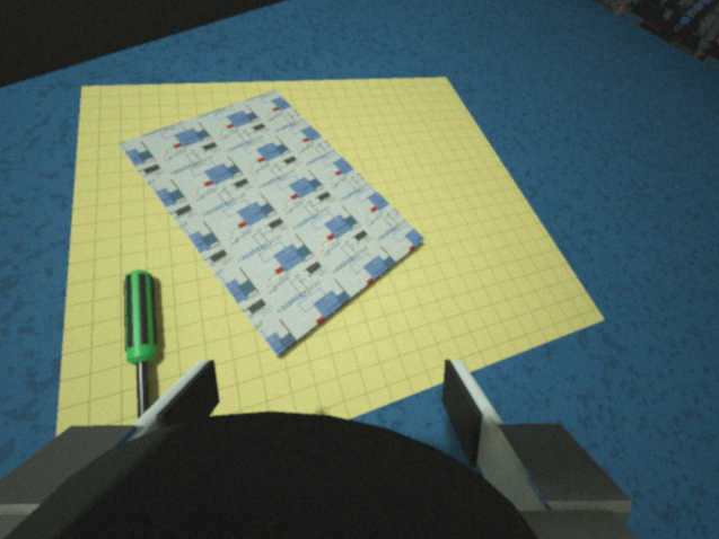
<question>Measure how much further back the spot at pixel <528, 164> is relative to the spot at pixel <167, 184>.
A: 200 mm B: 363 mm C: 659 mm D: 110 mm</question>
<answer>D</answer>
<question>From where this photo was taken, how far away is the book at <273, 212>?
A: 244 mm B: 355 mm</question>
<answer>A</answer>
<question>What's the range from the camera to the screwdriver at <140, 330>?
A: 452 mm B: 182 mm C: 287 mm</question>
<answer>B</answer>
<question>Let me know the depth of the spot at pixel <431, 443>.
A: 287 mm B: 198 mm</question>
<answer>B</answer>
